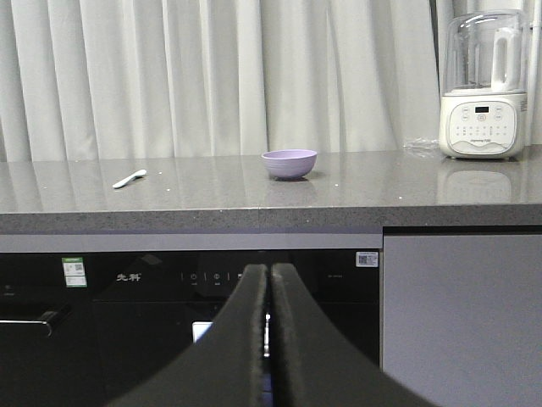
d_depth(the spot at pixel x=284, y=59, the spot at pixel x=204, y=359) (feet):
4.2
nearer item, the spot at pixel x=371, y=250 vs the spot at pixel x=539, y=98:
spot at pixel x=371, y=250
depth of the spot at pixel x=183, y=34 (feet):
4.4
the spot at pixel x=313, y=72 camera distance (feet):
4.4
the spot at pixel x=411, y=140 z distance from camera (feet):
4.5
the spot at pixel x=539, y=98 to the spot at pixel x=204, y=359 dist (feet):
4.8
